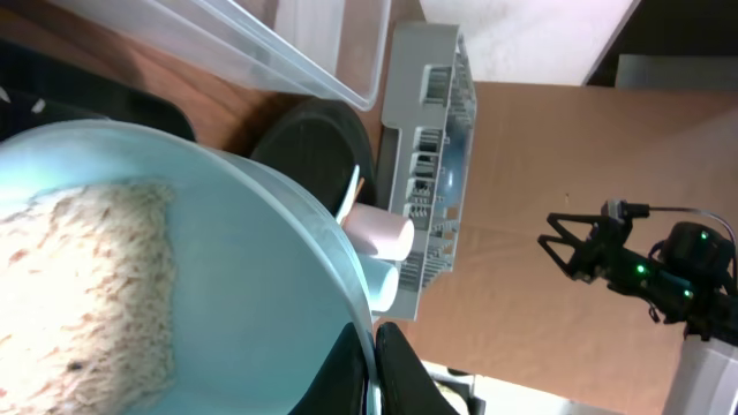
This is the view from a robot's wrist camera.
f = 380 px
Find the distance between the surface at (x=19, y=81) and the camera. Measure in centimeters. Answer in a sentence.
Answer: The camera is 14.8 centimeters from the surface at (x=19, y=81).
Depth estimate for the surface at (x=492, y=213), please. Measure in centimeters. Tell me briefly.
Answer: Depth: 103.0 centimeters.
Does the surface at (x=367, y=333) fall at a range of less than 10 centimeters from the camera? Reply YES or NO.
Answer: YES.
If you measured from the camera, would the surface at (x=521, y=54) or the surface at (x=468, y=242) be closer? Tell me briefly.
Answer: the surface at (x=521, y=54)
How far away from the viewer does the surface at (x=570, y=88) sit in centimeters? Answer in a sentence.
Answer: That's 96.8 centimeters.
